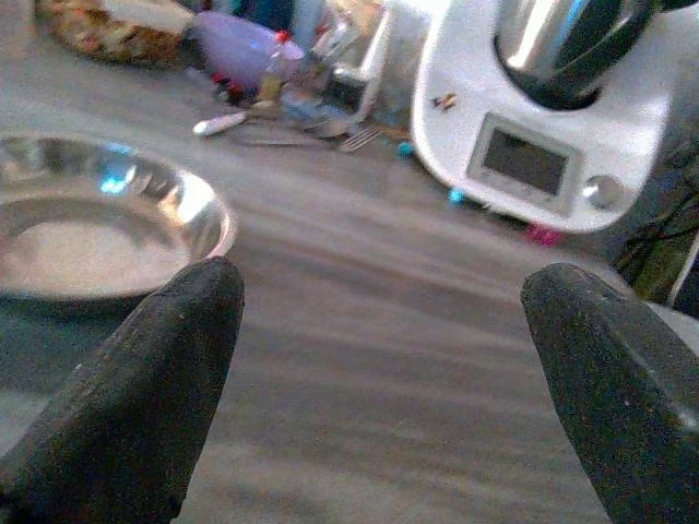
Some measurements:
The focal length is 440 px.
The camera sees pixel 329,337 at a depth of 22.4 cm.
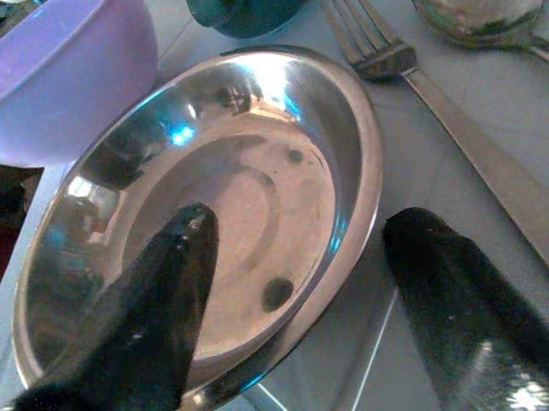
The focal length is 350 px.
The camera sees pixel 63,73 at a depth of 15.6 cm.
